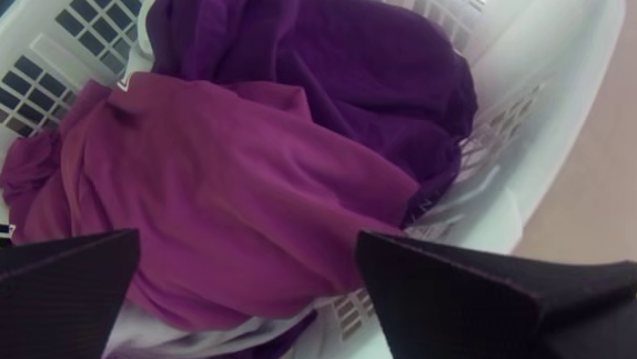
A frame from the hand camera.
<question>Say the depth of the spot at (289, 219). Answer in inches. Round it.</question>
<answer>8 inches.</answer>
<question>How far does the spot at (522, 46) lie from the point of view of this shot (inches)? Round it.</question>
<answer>12 inches.</answer>
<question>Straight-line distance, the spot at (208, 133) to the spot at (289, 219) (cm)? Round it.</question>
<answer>6 centimeters.</answer>
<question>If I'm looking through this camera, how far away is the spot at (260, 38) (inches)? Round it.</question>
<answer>9 inches.</answer>
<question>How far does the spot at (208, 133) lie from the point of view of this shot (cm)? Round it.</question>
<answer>20 centimeters.</answer>
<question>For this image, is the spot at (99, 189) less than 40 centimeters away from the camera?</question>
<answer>Yes.</answer>
